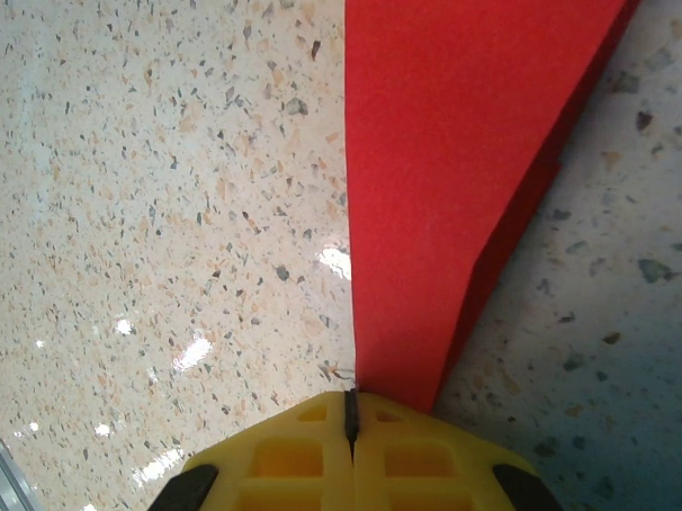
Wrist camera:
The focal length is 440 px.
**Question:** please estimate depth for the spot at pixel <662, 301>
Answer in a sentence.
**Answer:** The spot at pixel <662, 301> sits about 62 mm away.

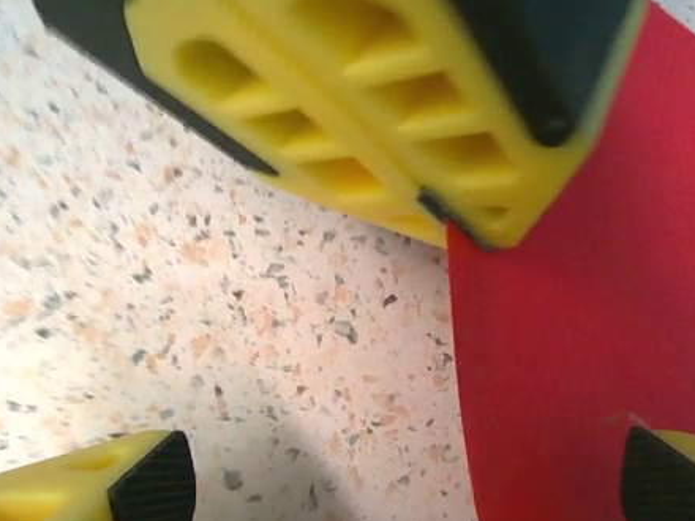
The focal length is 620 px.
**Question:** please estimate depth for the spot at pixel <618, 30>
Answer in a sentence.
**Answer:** The spot at pixel <618, 30> sits about 68 mm away.

